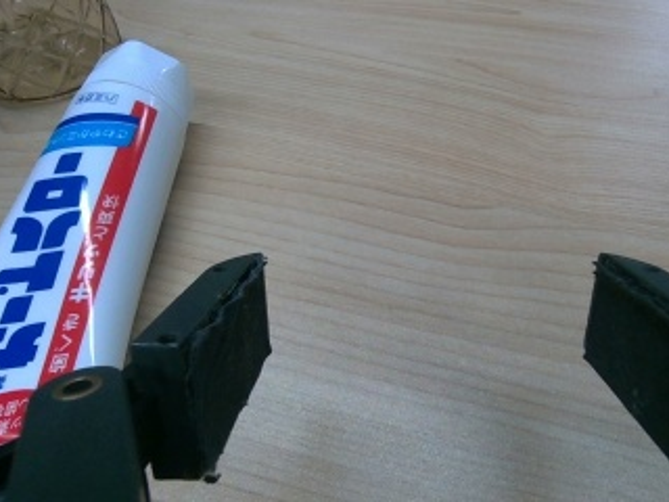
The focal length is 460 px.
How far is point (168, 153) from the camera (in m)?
0.167
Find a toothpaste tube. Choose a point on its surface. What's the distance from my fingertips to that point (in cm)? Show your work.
Where the fingertips would meet: at (423, 285), depth ≈ 11.2 cm
Toothpaste tube: at (38, 323), depth ≈ 12.4 cm
Forward = object depth − fingertip depth = 12.4 − 11.2 = 1.2 cm
Right of the fingertips ≈ -10.5 cm
Down from the fingertips ≈ 1.1 cm
Total distance = √(forward² + right² + down²) = √(1.2² + (-10.5)² + 1.1²) = 10.6 cm
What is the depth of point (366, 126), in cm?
20.2
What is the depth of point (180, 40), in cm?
24.9
